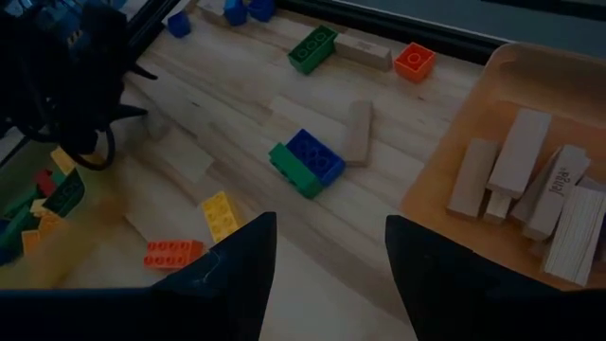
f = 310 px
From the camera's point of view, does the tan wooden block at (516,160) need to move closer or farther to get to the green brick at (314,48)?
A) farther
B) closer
A)
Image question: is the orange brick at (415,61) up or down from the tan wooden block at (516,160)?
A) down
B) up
B)
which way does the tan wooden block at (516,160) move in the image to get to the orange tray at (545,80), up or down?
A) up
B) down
A)
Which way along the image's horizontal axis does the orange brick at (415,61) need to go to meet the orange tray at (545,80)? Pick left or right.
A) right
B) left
A)
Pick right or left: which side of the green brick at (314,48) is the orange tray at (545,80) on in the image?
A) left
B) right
B)
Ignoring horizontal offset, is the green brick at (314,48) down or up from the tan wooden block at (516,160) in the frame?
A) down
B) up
B)
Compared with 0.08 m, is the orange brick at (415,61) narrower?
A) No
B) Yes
B)
